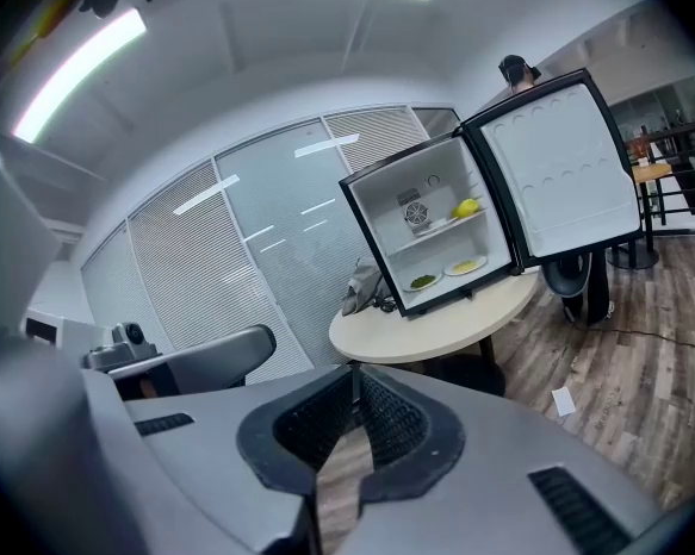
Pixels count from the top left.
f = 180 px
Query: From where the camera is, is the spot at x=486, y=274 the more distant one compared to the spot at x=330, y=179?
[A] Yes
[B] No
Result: [B]
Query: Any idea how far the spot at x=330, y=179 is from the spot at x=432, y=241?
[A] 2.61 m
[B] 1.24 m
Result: [B]
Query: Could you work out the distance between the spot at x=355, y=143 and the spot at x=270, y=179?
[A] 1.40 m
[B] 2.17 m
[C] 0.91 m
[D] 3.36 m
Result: [C]
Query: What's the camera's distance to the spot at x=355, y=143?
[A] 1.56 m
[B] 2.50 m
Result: [A]
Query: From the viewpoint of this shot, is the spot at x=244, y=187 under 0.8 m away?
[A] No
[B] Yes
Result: [A]
